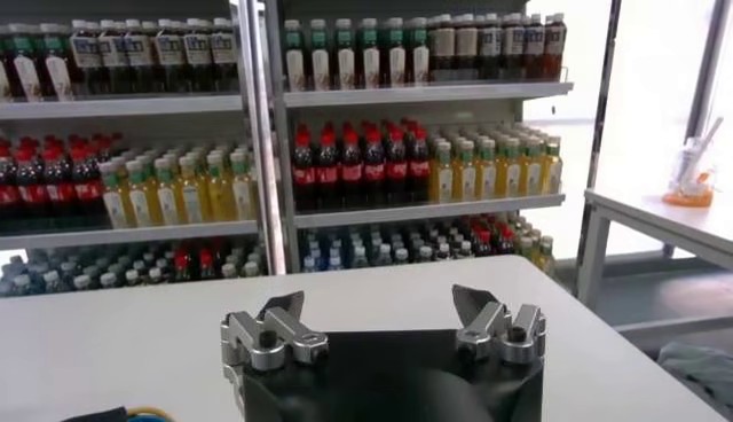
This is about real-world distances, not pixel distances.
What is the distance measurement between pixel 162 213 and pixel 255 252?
0.316m

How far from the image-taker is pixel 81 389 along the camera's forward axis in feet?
1.319

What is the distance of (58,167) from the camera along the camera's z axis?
1.054 m

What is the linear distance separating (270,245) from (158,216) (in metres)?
0.371

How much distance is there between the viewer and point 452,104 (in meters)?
1.472

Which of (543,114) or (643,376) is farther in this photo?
(543,114)

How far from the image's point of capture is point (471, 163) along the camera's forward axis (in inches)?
46.82

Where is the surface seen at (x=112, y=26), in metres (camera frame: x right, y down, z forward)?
(-0.692, -0.505, 1.008)

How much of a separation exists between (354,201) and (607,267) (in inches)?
67.34

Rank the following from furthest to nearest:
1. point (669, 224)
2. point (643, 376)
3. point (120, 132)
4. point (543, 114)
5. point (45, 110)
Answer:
point (543, 114) → point (120, 132) → point (45, 110) → point (669, 224) → point (643, 376)

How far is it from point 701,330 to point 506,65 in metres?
1.115

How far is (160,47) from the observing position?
1.016m

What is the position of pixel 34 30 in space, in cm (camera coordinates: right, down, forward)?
(-87.8, -48.3, 98.7)

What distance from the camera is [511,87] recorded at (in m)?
1.137

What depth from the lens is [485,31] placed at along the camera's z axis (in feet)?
3.654

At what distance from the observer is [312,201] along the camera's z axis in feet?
3.823

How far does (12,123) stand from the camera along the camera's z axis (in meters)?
1.302

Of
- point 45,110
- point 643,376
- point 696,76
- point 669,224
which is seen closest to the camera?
point 643,376

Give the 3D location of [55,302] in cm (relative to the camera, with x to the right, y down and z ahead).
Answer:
(-48.0, 13.1, 57.2)

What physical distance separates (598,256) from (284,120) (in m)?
0.986

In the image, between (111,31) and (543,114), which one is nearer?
(111,31)

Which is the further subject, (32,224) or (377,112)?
(377,112)

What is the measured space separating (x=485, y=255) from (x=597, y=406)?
0.902m
